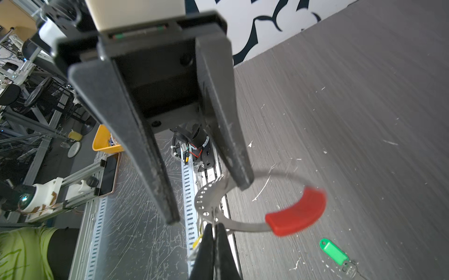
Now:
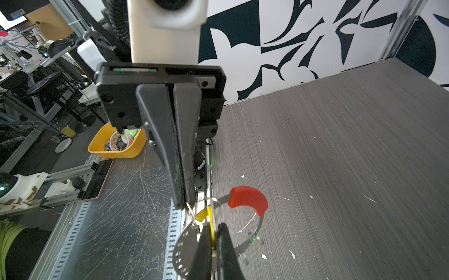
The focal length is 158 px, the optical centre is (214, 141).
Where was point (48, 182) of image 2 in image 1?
[64, 185]
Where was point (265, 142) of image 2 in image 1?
[269, 105]
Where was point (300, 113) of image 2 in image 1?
[304, 64]
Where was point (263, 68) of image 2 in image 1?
[256, 22]
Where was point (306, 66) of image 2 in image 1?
[306, 7]
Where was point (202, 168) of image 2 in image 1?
[208, 145]
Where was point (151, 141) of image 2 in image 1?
moved
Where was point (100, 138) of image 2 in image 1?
[102, 135]
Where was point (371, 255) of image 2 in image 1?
[394, 200]
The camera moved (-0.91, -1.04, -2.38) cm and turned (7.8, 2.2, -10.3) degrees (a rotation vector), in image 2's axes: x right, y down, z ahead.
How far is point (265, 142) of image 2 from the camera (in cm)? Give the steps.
Same point in image 1: (269, 105)
Lens distortion: small
With the camera's turn undone = (269, 105) rotated by (-7.8, -2.2, 10.3) degrees = (265, 137)
Disparity in y = 137 - 142 = -5 px, too small to triangulate
Depth ~ 52.1 cm
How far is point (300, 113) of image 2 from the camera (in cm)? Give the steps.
Same point in image 1: (304, 64)
Lens distortion: small, but non-square pixels can throw off triangulation
Depth ~ 54.7 cm
